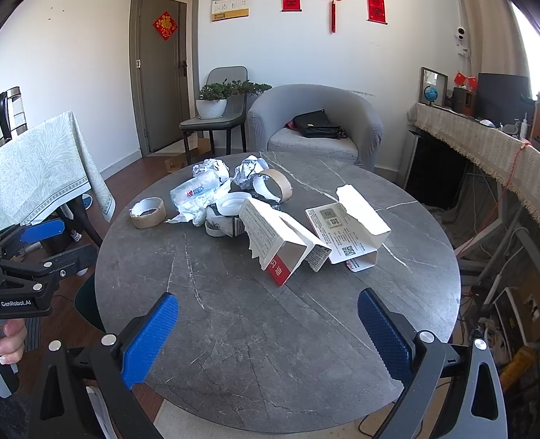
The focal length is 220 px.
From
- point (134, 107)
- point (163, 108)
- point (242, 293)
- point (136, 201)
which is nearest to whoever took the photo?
point (242, 293)

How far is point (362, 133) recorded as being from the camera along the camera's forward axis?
1.016 metres

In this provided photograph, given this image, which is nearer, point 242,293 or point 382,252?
point 242,293

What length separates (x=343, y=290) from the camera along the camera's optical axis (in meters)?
0.186

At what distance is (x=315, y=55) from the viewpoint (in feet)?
4.155

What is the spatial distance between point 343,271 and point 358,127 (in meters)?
1.106

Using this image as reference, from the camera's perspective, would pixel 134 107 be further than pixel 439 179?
Yes

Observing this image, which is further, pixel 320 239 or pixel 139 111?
pixel 139 111

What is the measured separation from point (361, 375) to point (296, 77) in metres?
1.740

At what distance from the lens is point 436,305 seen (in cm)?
16.0

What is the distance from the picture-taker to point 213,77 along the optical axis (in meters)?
1.474

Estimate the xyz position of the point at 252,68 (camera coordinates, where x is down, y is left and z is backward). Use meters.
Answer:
(-1.168, 0.133, -1.433)

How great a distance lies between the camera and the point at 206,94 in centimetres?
122.8

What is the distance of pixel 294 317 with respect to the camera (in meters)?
0.164

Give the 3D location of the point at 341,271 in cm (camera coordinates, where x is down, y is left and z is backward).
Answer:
(5.0, -6.9, -20.4)

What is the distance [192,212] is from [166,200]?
0.110 meters

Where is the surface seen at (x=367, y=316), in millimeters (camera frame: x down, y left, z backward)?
(47, -48, -94)

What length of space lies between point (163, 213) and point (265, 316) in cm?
19.3

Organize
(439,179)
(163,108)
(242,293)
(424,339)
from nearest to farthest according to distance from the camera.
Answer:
(424,339) < (242,293) < (439,179) < (163,108)

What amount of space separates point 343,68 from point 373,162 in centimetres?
82.8

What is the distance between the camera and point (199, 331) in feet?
0.495

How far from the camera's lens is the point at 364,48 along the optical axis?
1.130 metres

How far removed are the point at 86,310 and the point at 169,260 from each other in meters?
0.503
